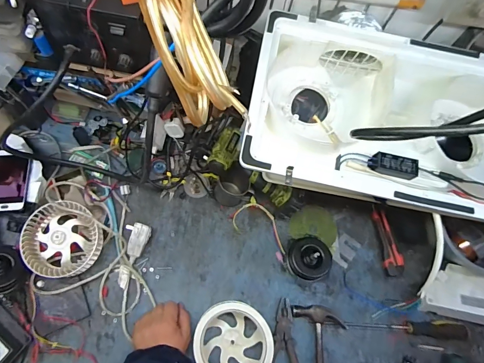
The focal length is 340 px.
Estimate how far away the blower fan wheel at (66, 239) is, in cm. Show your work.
Edges: (19, 239), (104, 239)
True size across the view ≈ 17.4 cm
Size in the image = 104 - 19 = 85 px
Distance from the camera = focal length × true size / size in the image = 340 × 17.4 / 85 = 69.6 cm
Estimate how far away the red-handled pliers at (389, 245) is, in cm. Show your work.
Edges: (379, 205), (395, 277)
True size across the view ≈ 16.3 cm
Size in the image = √((395 - 379)² + (277 - 205)²) = 74 px
Distance from the camera = focal length × true size / size in the image = 340 × 16.3 / 74 = 74.9 cm
